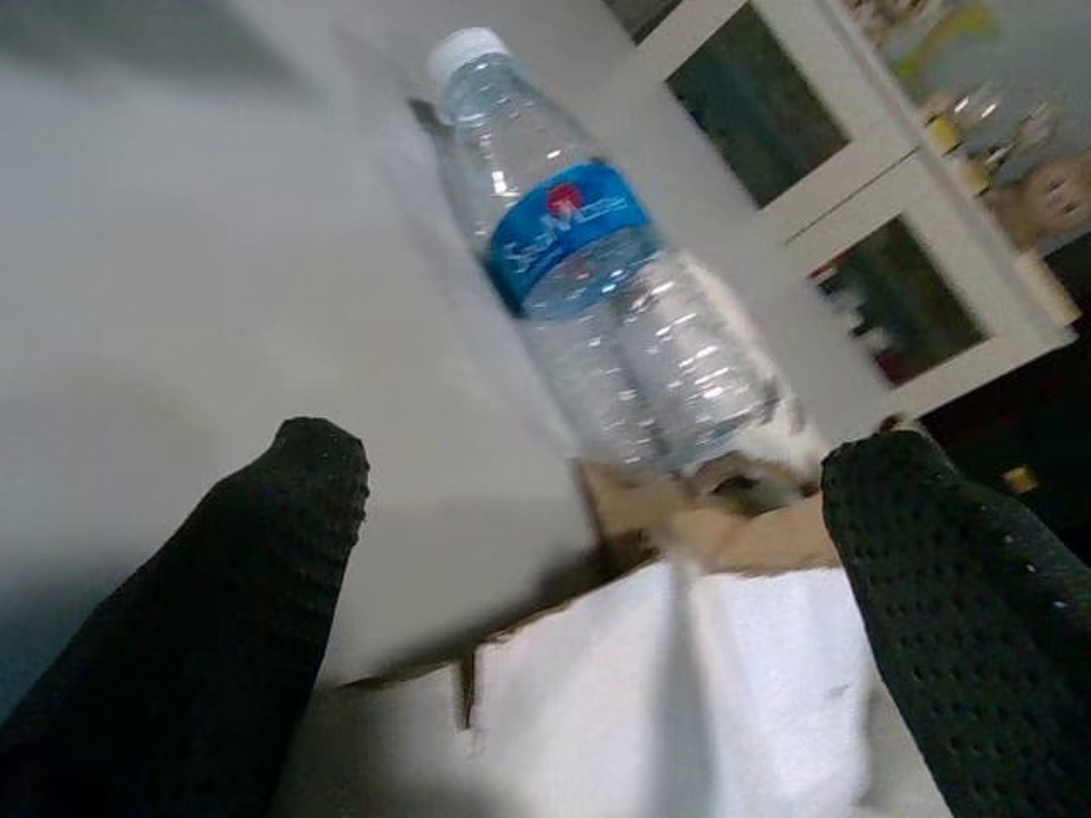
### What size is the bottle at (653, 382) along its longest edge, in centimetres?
15.6

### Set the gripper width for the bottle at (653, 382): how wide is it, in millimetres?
51

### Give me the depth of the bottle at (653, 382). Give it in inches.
8.1

